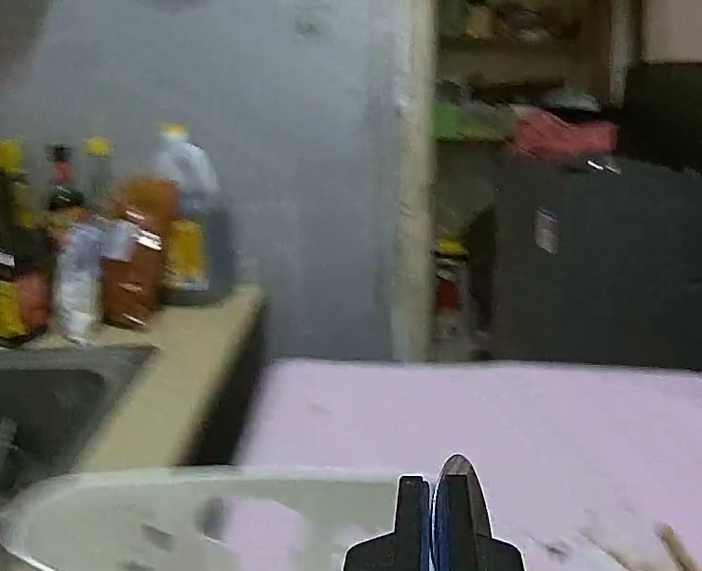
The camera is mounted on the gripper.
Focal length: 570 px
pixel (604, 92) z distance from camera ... 1871 mm
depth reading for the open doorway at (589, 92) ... 1939 mm
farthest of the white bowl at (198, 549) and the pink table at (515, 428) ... the pink table
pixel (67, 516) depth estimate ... 209 mm
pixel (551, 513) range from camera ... 352 mm
